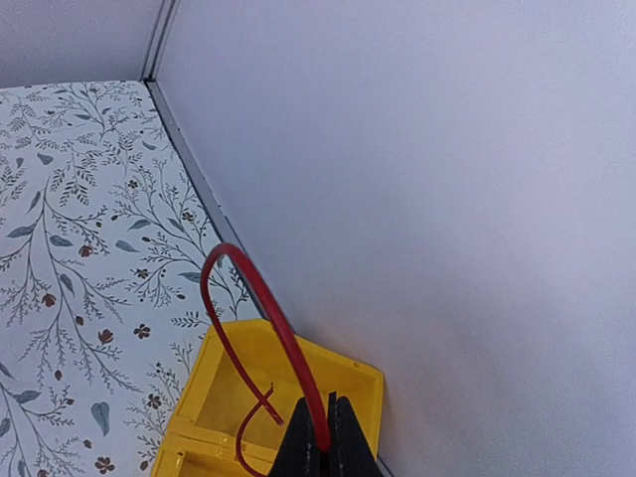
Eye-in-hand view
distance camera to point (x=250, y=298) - 40.1 centimetres
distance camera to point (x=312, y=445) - 6.9 centimetres
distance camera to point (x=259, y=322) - 30.0 centimetres
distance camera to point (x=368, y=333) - 33.2 centimetres
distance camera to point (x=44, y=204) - 32.1 centimetres
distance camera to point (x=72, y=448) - 19.8 centimetres
